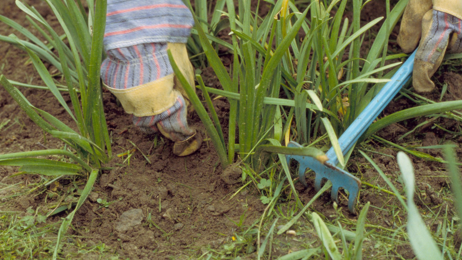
50 cm — is the blue rake handle closer than that to the camera? Reply YES or NO. NO
How far is point (377, 157) from me, looking through this camera? Answer in a sentence. Along the camera's viewing axis, point (377, 157) is 76.6 cm out.
What's the depth to point (197, 216)? Answer in a sentence. Along the camera's viewing axis, point (197, 216) is 72.3 cm out.
In this picture, how far from the camera is the blue striped glove cuff @ (145, 14)? Answer in a sentence. The depth of the blue striped glove cuff @ (145, 14) is 78.0 cm.
What's the camera depth reading for point (297, 235)? Answer in a sentence. From where the picture was taken, point (297, 235) is about 68.3 cm away.
I want to know how far the blue striped glove cuff @ (145, 14) is from the blue rake handle @ (351, 140). Answer in a sentence. The blue striped glove cuff @ (145, 14) and the blue rake handle @ (351, 140) sit about 28.4 cm from each other.
Estimate the camera's range to point (289, 133). Answer in a sentence. Relative to the camera, point (289, 133) sits at a depth of 77.1 cm.
Using depth, how far is point (197, 216) from point (289, 133)? Answer in a sentence. The 3D distance between point (197, 216) and point (289, 133) comes to 14.6 cm.
